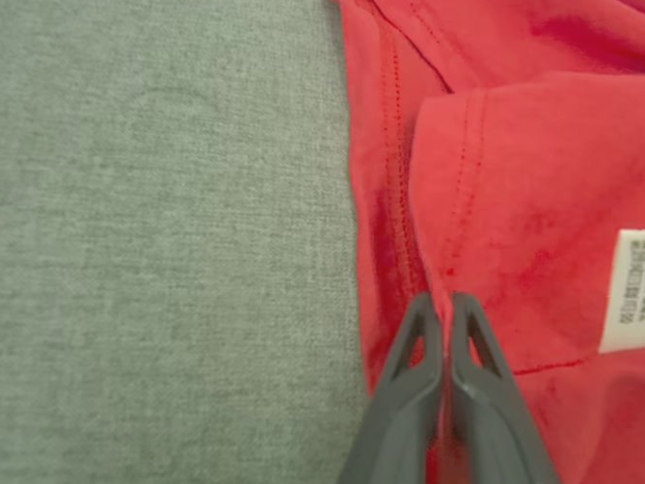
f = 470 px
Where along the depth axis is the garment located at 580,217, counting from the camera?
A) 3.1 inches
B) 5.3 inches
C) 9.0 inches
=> B
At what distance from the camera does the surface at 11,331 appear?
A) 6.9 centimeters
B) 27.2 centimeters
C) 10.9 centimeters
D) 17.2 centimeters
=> C
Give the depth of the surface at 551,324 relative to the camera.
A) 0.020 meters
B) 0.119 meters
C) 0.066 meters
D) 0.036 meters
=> B
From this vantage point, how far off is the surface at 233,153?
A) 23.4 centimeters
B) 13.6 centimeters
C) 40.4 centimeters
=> B
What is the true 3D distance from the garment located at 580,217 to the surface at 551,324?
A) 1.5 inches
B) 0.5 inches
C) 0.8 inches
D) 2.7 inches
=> A
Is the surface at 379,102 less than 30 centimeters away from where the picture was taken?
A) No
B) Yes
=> B
